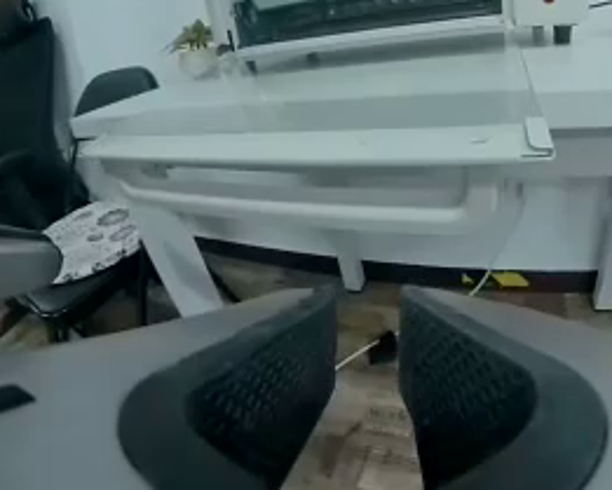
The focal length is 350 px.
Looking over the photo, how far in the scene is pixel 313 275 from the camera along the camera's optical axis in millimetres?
1237

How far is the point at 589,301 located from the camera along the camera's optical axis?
2.682 feet

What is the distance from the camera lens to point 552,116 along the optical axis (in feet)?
0.505

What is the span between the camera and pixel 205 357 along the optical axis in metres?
0.083

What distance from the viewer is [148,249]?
525 millimetres

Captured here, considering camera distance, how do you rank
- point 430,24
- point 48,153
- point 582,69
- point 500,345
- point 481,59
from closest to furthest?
point 500,345
point 582,69
point 481,59
point 430,24
point 48,153

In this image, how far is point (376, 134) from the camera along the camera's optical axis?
162 millimetres

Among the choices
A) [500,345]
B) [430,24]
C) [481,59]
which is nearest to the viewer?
[500,345]

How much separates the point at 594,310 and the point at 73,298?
121.9 centimetres

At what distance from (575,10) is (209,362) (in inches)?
13.81

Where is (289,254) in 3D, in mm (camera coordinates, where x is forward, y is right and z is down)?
(1249, -56, 33)

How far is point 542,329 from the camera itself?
0.256 feet

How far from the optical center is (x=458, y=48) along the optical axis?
0.949 ft

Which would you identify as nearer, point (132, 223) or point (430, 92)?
point (430, 92)

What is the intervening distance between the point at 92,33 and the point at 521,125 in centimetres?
128.3

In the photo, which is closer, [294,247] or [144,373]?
[144,373]

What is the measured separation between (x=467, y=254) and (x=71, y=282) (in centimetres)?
94.8

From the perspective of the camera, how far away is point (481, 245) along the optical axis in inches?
34.69

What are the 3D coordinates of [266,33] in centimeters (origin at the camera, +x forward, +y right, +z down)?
(38.1, -5.7, -25.1)

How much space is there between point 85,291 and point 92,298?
2.1 cm

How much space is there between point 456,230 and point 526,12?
9.05 inches

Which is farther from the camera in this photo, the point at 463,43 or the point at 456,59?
the point at 463,43

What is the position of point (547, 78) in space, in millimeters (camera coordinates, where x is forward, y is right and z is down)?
(167, 148, -93)
